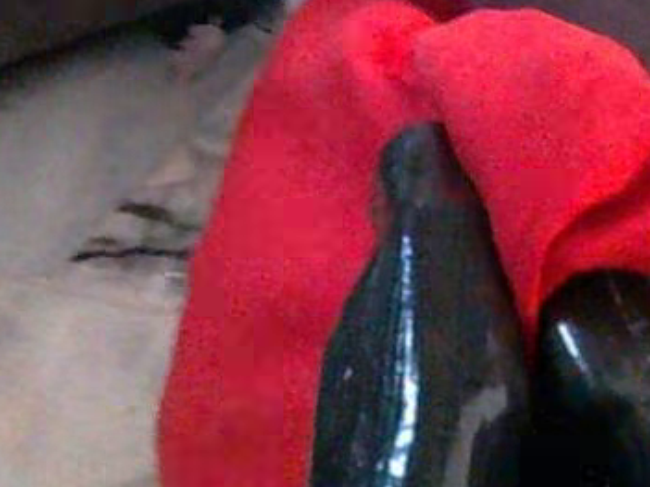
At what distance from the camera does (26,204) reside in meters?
0.966

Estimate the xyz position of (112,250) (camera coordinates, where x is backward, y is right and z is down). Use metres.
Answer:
(-0.896, -0.241, 0.006)

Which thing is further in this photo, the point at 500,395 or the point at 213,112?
the point at 213,112

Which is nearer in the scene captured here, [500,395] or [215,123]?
[500,395]

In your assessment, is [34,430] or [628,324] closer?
[628,324]

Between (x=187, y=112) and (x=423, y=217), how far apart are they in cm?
95.2

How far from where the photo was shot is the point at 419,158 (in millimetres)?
73

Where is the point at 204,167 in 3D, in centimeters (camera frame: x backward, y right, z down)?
(-92.2, -14.3, -9.4)

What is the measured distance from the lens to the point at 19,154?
101.8cm

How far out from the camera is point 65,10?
95.4 cm

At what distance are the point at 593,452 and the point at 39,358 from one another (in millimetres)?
863

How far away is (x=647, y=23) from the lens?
218mm

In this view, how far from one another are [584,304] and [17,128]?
3.580ft

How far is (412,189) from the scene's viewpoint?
68 millimetres

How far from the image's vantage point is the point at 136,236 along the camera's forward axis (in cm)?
89.7

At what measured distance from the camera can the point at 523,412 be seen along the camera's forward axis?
0.058m

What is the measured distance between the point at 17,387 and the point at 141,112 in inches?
14.60

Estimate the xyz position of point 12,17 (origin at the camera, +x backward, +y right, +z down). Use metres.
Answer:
(-0.947, -0.386, -0.282)

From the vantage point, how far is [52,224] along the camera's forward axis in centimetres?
93.8
